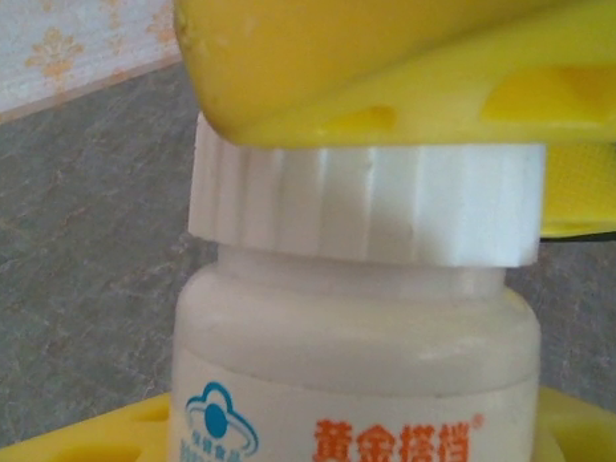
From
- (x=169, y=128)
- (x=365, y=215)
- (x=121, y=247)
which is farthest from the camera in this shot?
(x=169, y=128)

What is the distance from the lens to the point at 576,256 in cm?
50.4

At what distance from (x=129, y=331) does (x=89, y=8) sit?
0.339 metres

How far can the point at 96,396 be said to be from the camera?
319 mm

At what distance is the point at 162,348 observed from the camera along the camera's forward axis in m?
0.349

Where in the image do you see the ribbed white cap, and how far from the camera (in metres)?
(365, 201), 0.052 metres

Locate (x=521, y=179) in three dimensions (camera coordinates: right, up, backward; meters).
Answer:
(0.024, 0.006, -0.057)

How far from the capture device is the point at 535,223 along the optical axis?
61mm

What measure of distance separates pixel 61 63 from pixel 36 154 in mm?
118

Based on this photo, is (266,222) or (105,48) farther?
(105,48)

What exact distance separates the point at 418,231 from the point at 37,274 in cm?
37.6

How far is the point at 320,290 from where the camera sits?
0.056 meters

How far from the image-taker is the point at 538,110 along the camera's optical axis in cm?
4.3

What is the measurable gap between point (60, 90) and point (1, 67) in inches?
2.48

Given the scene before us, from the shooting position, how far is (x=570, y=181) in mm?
91

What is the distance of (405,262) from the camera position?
5.3cm

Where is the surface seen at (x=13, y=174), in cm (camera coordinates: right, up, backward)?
(-24.0, 4.6, -43.4)

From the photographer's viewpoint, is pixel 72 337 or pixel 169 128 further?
pixel 169 128
